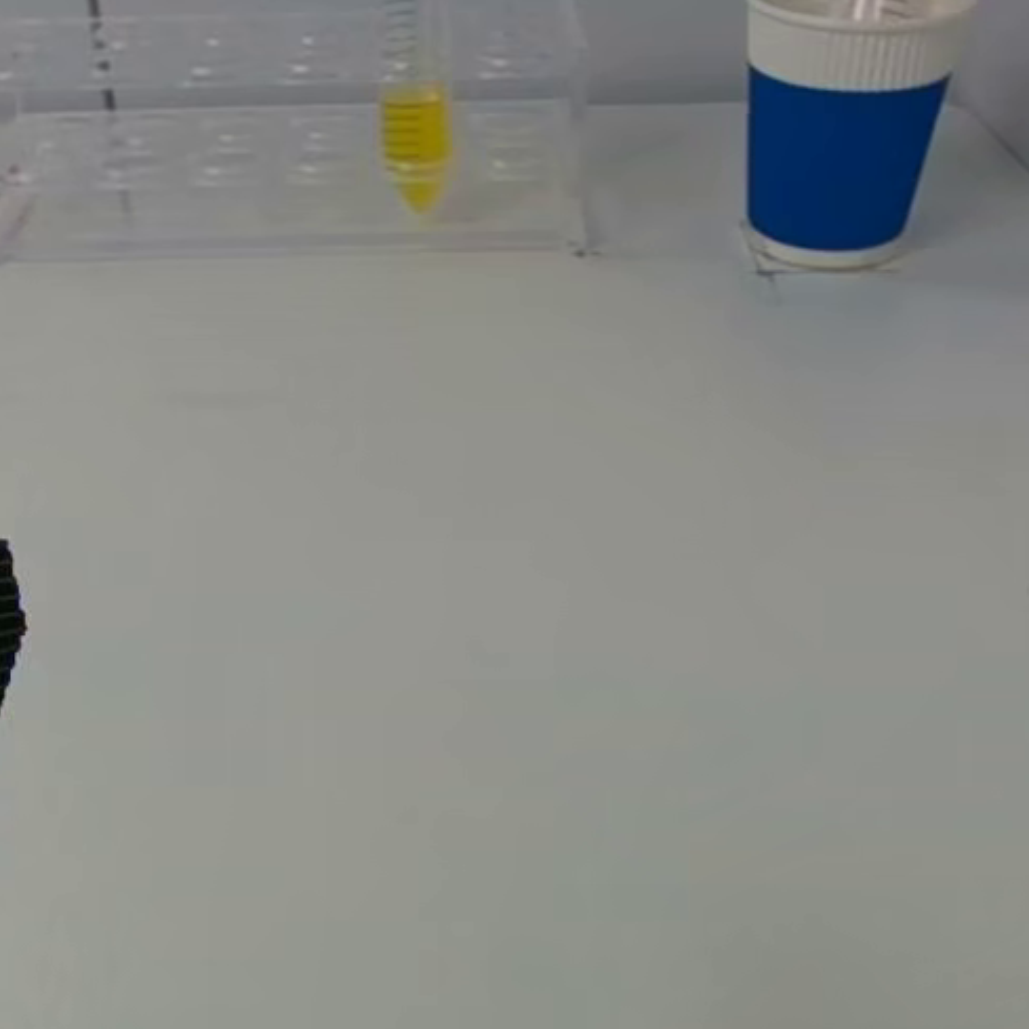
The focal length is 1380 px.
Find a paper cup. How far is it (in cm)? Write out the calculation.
Pixel: (844, 78)
Edge pixels: (861, 24), (861, 266)
Span in the image = 266 - 24 = 242 px
Physical span ≈ 8.5 cm
Depth = focal length × physical span / span in the image = 1380 × 8.5 / 242 = 48.5 cm
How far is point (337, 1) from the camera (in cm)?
64.8
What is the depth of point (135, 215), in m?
0.536
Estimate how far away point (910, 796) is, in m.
0.290
